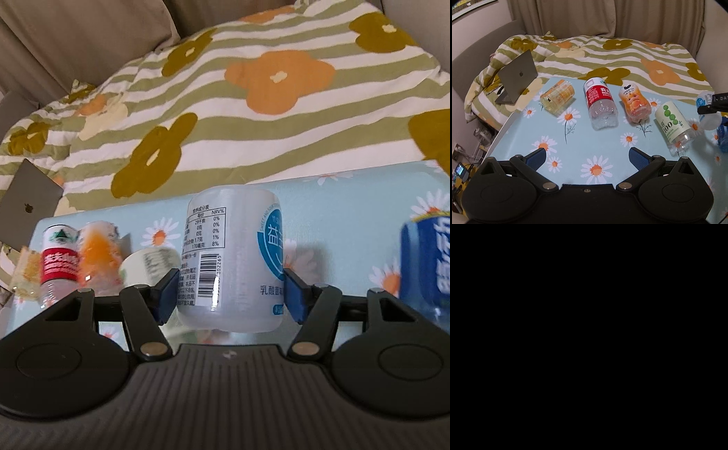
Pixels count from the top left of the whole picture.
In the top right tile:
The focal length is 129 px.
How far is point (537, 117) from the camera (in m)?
0.341
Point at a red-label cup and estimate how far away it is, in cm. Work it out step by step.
Position in the image: (600, 106)
Opposite edges: (587, 106), (613, 100)
Apparent size = √((613 − 587)² + (106 − 100)²) = 27 px
Real size ≈ 6.0 cm
Distance = focal length × real size ÷ apparent size = 129 × 6.0 ÷ 27 = 28.7 cm
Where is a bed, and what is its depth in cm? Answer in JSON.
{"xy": [624, 57], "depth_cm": 77.1}
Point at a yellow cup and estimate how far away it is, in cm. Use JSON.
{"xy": [557, 98], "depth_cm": 30.7}
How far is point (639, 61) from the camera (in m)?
0.715
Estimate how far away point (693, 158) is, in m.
0.222
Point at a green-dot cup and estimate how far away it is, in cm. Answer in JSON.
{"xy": [675, 124], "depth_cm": 22.4}
